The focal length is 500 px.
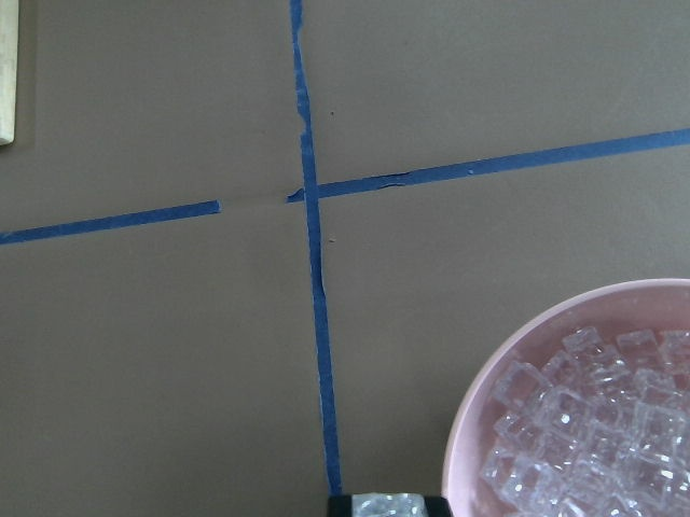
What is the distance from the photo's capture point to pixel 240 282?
1.206 ft

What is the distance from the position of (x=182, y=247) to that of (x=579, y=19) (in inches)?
12.93

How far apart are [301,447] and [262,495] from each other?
0.04 metres

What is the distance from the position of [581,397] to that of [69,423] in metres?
0.36

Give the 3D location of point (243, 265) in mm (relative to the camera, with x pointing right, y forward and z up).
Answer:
(-76, 369, -6)

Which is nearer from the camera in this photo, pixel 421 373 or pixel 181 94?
pixel 421 373

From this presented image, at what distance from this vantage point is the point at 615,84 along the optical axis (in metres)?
0.33

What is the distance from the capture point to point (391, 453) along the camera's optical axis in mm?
330

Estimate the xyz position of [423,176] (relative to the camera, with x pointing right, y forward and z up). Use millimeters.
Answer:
(54, 351, 57)

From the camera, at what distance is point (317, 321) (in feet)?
1.15

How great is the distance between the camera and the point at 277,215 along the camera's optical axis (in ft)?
1.21

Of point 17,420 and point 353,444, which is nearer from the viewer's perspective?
point 353,444

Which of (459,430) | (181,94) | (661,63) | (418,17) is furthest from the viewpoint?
(181,94)

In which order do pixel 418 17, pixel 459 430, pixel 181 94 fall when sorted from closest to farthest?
pixel 459 430
pixel 418 17
pixel 181 94

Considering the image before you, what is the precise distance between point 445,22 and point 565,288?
208 millimetres

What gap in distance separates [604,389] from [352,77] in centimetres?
26.7

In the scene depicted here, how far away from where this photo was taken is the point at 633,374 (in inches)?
10.67

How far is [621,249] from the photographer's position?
0.32 metres

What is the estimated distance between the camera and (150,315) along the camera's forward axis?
379 mm

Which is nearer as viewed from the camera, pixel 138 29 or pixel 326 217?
pixel 326 217

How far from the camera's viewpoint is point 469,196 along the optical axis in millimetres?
343

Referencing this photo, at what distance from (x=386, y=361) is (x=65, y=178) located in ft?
0.99

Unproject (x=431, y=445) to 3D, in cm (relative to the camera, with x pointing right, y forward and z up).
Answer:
(5.6, 32.5, -12.3)
